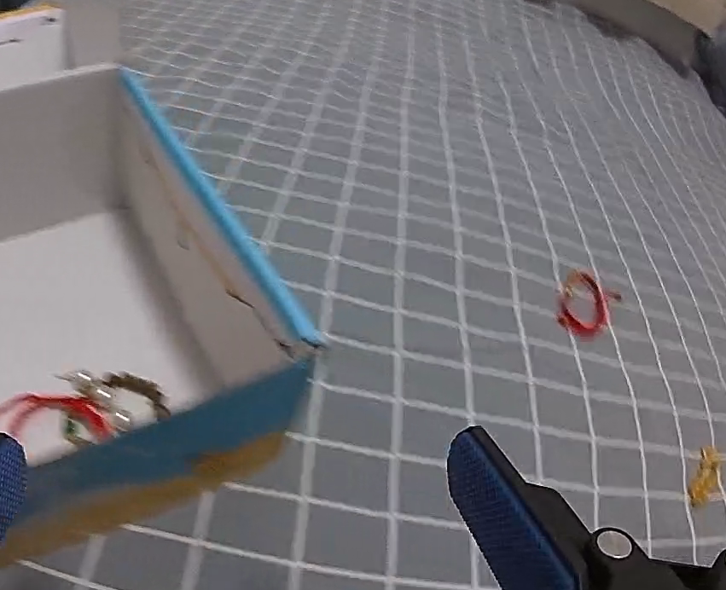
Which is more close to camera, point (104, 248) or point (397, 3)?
point (104, 248)
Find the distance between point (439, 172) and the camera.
about 0.527 metres
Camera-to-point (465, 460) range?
about 0.106 metres
